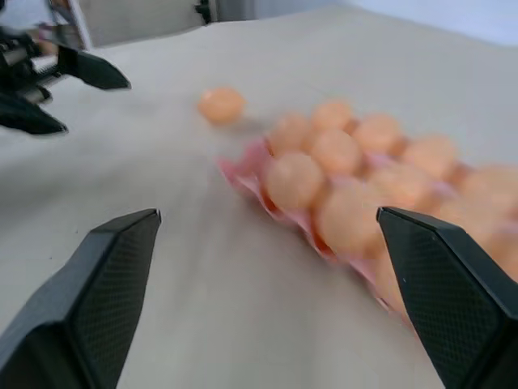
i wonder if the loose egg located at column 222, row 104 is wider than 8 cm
No.
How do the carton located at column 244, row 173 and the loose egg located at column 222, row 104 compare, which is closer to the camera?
The carton is in front.
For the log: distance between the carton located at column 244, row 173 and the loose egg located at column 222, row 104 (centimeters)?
11.0 cm or so.
